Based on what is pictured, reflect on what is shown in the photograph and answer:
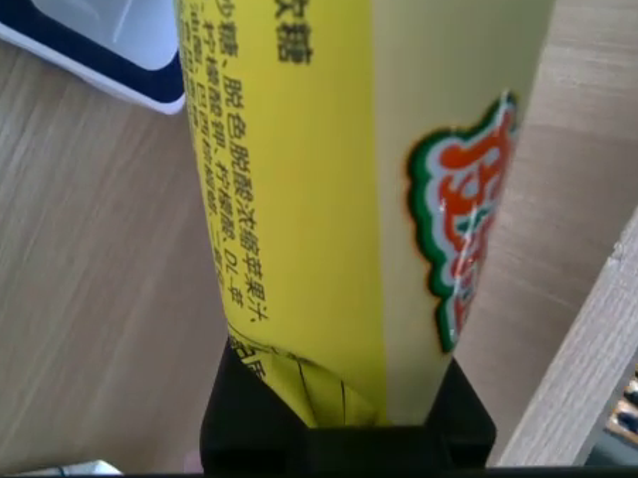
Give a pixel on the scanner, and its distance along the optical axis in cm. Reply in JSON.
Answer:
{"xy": [89, 36], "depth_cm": 18.5}

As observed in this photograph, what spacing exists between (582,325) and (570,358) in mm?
17

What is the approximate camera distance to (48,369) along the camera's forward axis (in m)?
0.300

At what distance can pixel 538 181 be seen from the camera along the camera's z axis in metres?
0.386

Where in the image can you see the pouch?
[331,191]

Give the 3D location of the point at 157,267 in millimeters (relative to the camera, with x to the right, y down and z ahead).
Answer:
(-121, 22, 335)

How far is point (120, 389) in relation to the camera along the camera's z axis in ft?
1.165

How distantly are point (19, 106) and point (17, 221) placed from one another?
6.5cm

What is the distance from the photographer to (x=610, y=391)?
0.230 m

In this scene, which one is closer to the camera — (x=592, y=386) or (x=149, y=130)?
(x=592, y=386)

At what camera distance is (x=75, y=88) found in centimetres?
24.4

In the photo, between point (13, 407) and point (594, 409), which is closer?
point (594, 409)

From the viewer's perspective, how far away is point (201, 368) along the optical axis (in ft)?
1.359

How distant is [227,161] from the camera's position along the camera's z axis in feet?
0.193

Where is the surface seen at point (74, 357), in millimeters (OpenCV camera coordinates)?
(-174, 84, 312)

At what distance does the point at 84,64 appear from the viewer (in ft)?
0.606

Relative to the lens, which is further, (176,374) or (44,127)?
(176,374)

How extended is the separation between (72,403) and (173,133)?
21.2 centimetres

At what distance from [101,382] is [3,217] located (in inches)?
6.12
